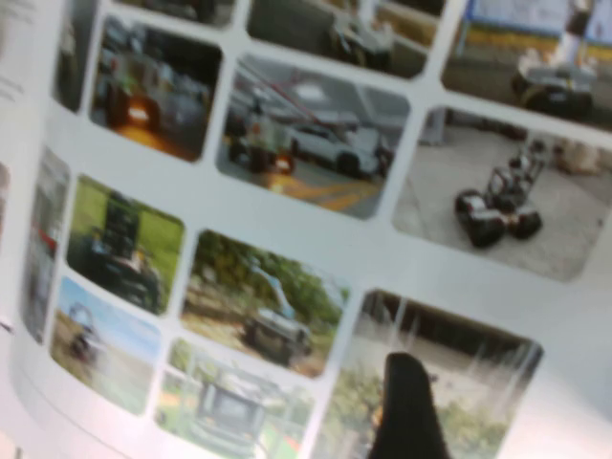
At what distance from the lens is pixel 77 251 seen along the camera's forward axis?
0.165m

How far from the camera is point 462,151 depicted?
0.122m

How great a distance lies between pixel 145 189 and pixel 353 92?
59 mm

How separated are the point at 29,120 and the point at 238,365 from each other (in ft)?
0.424

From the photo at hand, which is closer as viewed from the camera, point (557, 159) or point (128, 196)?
point (557, 159)

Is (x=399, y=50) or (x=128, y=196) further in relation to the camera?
(x=128, y=196)

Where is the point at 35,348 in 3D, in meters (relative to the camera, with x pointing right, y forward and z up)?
(-0.084, 0.184, -0.033)

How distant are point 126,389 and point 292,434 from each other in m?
0.049

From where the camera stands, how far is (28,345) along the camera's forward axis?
0.618 ft

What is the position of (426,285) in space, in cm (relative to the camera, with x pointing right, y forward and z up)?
(2.7, 12.9, -1.0)

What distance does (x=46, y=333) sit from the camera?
0.179 metres

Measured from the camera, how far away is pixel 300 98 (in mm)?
128

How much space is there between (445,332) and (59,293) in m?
0.112

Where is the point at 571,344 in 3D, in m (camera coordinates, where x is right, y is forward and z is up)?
(0.057, 0.125, -0.022)

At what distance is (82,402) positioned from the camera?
17.2 cm

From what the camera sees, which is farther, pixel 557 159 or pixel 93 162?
pixel 93 162

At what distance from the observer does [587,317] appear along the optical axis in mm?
123

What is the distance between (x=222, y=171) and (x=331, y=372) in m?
0.055

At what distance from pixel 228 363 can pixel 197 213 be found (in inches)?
1.54

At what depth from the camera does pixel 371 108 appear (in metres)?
0.124

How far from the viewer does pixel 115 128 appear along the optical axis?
0.497 feet
